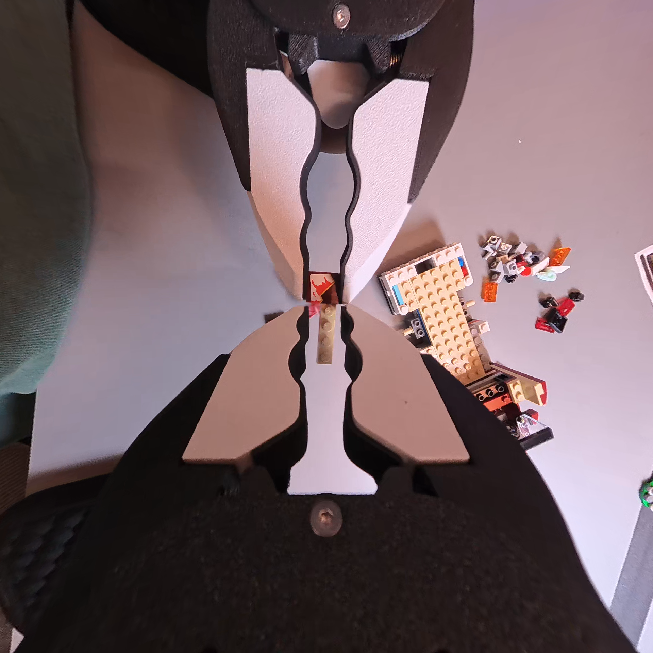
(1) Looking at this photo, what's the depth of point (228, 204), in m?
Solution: 0.21 metres
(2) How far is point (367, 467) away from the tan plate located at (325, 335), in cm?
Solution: 8 centimetres
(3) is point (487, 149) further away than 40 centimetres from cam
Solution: No
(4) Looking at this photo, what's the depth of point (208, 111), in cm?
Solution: 20 centimetres
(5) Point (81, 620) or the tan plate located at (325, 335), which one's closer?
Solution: Point (81, 620)
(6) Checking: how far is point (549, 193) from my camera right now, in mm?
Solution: 231 millimetres
